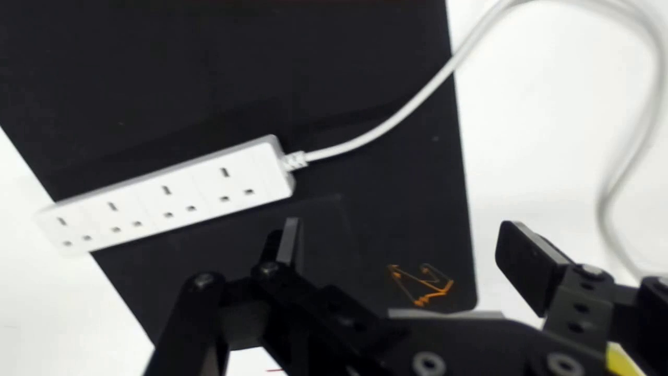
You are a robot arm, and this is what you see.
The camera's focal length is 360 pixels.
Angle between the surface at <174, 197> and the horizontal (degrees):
1
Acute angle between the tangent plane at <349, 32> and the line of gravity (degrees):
89
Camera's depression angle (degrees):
63
